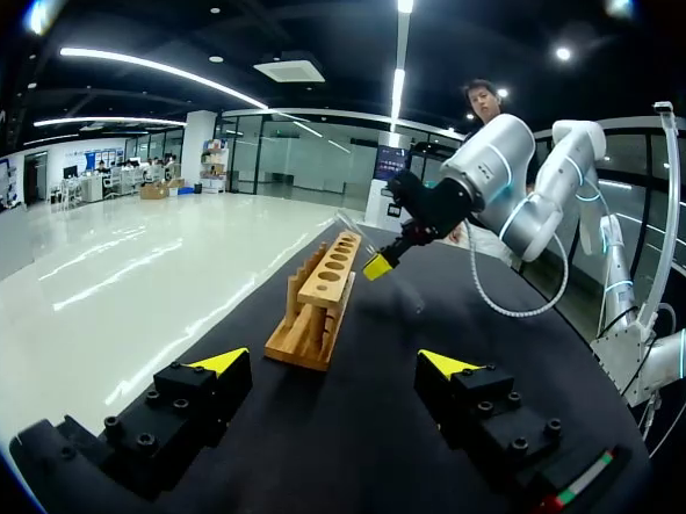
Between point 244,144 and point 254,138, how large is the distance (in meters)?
0.313

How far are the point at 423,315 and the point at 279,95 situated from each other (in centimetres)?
542.7

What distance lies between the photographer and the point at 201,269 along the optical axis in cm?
216.7

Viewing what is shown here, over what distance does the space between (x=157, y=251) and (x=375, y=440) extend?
10.418 ft

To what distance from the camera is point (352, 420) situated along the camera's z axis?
0.176 metres

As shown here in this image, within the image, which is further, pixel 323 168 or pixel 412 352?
pixel 323 168

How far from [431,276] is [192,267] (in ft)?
7.816

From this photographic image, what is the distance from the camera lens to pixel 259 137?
531.4 centimetres

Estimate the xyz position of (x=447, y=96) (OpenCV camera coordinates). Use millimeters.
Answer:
(1698, -2637, 3106)

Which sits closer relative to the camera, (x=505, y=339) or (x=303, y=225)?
(x=505, y=339)

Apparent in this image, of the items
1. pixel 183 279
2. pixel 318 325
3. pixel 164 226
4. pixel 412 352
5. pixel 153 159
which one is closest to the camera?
pixel 318 325

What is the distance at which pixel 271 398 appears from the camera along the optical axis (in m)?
0.186

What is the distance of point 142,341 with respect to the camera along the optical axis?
1082 mm

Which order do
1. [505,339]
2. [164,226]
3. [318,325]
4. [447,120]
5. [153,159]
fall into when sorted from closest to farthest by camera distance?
[318,325], [505,339], [164,226], [447,120], [153,159]

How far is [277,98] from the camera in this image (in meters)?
4.366

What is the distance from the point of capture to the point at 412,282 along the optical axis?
0.501m

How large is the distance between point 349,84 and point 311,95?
107.1 centimetres

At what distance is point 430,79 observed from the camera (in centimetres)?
272.2

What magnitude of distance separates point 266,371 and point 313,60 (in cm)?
393.0

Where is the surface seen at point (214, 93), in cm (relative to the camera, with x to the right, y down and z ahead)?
(-273.4, -351.6, 381.0)

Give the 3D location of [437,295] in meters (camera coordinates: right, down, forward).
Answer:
(0.185, 0.074, 0.452)

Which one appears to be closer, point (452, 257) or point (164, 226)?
point (452, 257)

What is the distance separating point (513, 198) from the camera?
13.07 inches
